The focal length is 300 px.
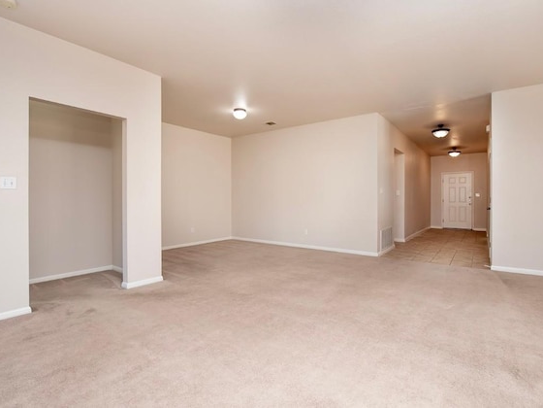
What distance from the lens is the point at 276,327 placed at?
2.60m

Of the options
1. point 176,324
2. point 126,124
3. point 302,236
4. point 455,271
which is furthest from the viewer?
point 302,236

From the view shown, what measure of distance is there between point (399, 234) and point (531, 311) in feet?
15.4

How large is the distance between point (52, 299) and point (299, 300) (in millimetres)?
2702

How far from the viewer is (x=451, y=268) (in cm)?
469

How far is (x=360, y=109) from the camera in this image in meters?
5.43

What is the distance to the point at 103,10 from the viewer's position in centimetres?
262

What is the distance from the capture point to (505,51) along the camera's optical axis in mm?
3259

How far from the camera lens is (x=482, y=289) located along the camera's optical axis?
3661 mm

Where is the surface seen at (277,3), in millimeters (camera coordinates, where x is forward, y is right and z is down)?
(2486, 53, -1649)

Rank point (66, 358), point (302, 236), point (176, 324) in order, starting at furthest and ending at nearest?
point (302, 236) > point (176, 324) > point (66, 358)

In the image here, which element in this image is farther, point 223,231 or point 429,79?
point 223,231

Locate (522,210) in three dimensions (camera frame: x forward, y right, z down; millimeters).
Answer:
(4416, 3718, 93)

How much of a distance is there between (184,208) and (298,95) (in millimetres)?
3723

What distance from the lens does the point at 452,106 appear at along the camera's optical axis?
16.9 ft

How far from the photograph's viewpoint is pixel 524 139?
4.39 m

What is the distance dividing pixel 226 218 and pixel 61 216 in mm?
4127

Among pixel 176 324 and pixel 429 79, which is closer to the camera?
pixel 176 324

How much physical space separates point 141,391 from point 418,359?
1.80 m

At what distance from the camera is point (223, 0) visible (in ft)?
8.11

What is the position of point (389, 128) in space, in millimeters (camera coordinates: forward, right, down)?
(6299, 2477, -1579)

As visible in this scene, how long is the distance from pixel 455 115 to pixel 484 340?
4659 millimetres

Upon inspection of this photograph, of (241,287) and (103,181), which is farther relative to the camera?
(103,181)
